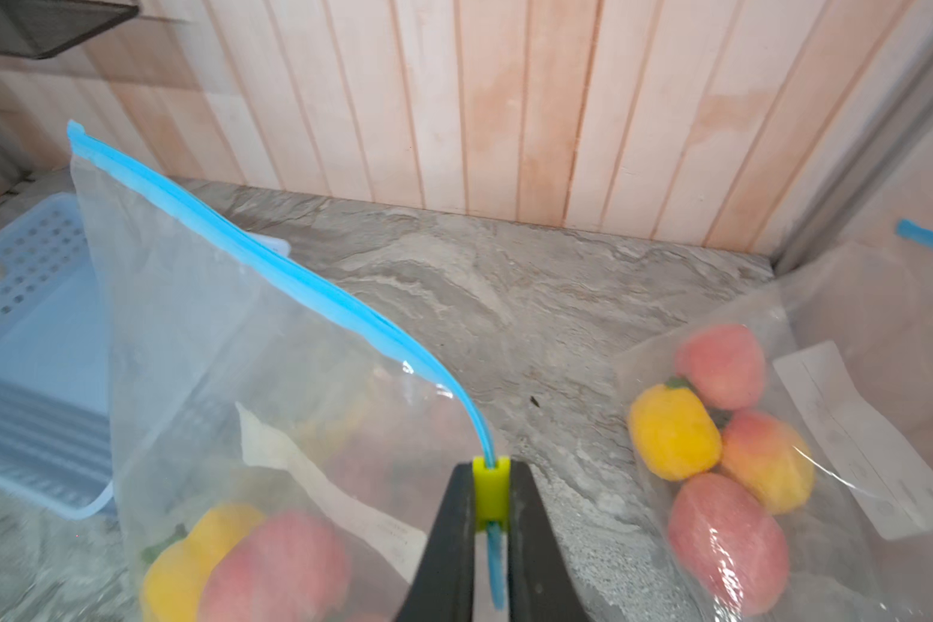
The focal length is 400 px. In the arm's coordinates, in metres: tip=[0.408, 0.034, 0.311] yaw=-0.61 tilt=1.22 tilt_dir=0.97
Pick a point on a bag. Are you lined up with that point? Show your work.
Bag: pixel (927, 498)
Going straight down, the gripper lands at: (497, 486)
Error right in the image ~ 0.303 m
Error up in the image ~ 0.055 m, ignoring height (the point only appears below the landing spot because of the viewpoint)
Image right, in the arm's axes = (cos(yaw), sin(yaw)) = (cos(-0.61), sin(-0.61)) = (0.820, -0.573)
Image up, in the arm's axes = (-sin(yaw), cos(yaw)) = (0.573, 0.820)
Move = error right * image right + error up * image up = 0.303 * (0.820, -0.573) + 0.055 * (0.573, 0.820) = (0.280, -0.129) m
New position = tip + move = (0.408, 0.034) + (0.280, -0.129) = (0.688, -0.095) m
Distance to move = sqrt(0.280**2 + (-0.129)**2) = 0.308 m
Lined up (within 0.02 m)? 0.308 >= 0.02, so no
